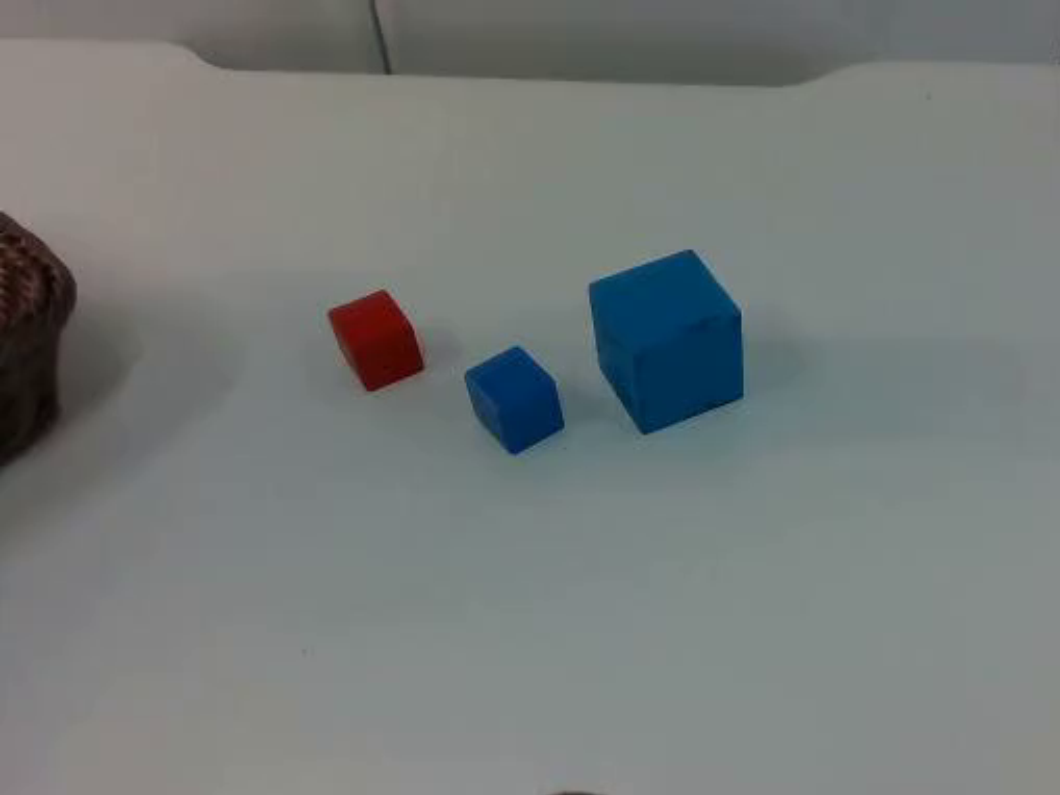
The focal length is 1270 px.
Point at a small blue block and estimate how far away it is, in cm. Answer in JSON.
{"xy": [511, 396], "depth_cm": 52.7}
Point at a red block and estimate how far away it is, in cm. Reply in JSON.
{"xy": [375, 340], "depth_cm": 55.8}
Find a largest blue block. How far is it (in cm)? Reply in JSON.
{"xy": [667, 340], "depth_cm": 51.3}
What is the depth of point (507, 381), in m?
0.532
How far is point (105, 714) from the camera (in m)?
0.469
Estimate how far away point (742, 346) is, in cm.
53.6
